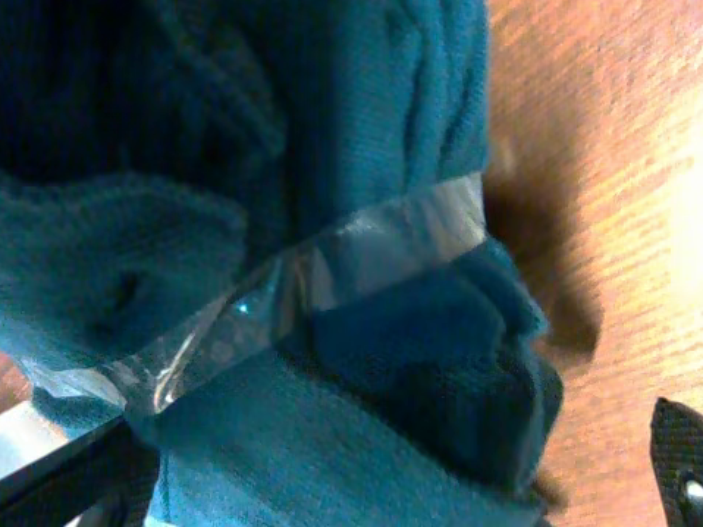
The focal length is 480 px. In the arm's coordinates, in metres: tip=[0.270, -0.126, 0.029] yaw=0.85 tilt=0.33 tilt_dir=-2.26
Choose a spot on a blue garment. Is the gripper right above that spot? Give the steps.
Blue garment: at (361, 422)
Spot straight below the gripper: (383, 435)
Offset right in the picture: about -0.002 m
Offset up in the picture: about 0.009 m
Picture right, in the arm's axes = (cos(yaw), sin(yaw)) = (cos(0.85), sin(0.85)) = (0.660, 0.751)
Picture up, in the arm's axes = (-sin(yaw), cos(yaw)) = (-0.751, 0.660)
Move = offset right * picture right + offset up * picture up = -0.002 * (0.660, 0.751) + 0.009 * (-0.751, 0.660) = (-0.008, 0.004) m
Goal = tip + move = (0.270, -0.126) + (-0.008, 0.004) = (0.262, -0.122) m
Length of the move = sqrt((-0.008)^2 + 0.004^2) = 0.009 m
Lined up (within 0.02 m)? 0.009 < 0.02, so yes
